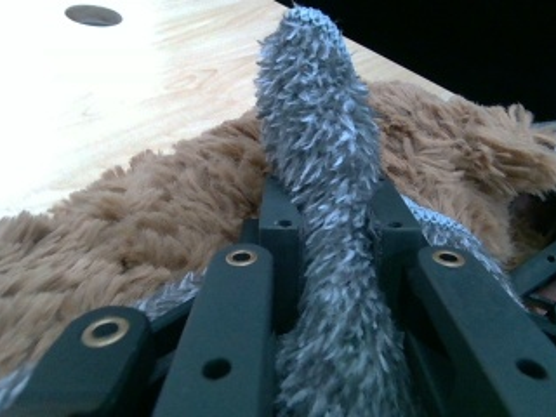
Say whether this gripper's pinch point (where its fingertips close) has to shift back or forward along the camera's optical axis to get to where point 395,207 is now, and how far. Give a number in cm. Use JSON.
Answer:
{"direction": "back", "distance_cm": 1.8}

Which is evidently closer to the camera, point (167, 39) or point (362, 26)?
point (167, 39)

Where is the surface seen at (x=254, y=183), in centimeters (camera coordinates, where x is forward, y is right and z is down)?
(14.0, -0.8, -0.9)

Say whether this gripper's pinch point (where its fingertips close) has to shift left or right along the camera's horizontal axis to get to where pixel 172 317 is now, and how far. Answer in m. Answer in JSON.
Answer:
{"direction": "left", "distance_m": 0.032}

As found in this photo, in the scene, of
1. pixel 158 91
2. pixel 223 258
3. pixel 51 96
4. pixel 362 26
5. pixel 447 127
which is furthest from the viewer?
pixel 362 26

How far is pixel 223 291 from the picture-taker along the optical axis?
0.221 ft

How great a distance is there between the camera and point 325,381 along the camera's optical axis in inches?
2.67

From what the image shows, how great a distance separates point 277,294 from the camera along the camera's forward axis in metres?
0.08

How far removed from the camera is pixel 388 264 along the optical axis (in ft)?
0.27

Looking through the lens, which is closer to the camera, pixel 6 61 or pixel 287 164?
pixel 287 164

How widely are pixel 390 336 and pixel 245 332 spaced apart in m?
0.03

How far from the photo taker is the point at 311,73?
0.343ft

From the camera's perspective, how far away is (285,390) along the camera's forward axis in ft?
0.23

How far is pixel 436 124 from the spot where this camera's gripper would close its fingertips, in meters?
0.09

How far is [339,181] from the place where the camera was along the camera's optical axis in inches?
3.69

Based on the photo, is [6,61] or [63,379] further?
[6,61]

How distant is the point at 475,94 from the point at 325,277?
0.52 m

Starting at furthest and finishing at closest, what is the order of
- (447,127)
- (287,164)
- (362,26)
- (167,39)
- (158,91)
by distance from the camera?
(362,26) → (167,39) → (158,91) → (447,127) → (287,164)

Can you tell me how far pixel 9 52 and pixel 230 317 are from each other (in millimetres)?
340

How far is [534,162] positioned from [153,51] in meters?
0.32

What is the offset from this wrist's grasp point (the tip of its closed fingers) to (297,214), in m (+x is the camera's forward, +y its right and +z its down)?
(-0.019, -0.007, 0.006)

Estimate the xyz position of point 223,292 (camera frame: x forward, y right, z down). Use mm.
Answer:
(67, -10, 15)

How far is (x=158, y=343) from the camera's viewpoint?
0.07 m

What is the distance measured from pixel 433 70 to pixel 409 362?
0.53m

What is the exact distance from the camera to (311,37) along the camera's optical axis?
10.9cm

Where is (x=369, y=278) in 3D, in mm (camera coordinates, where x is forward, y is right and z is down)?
(82, 20, 15)

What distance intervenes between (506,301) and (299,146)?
5.9cm
